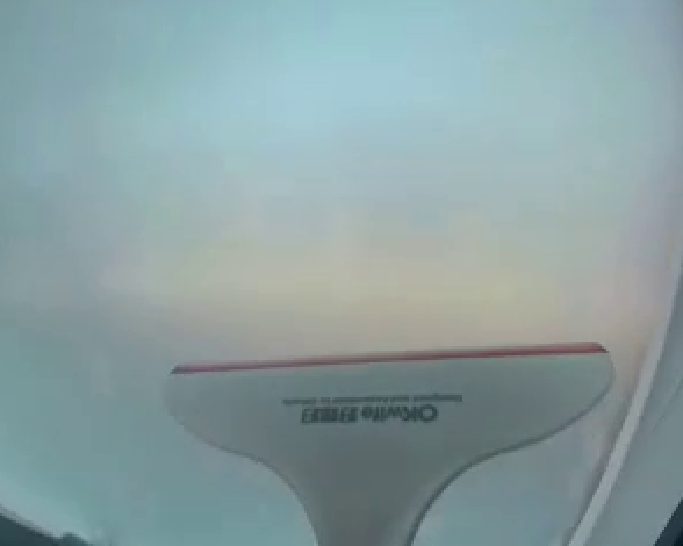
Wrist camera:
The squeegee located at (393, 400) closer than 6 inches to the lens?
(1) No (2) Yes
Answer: 2
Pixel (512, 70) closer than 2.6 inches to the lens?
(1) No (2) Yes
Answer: 1
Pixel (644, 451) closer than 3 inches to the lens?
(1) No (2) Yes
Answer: 1
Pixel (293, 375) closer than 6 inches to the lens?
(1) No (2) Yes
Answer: 2
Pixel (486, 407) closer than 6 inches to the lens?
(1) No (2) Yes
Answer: 2
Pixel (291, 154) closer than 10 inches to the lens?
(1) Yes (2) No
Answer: 1
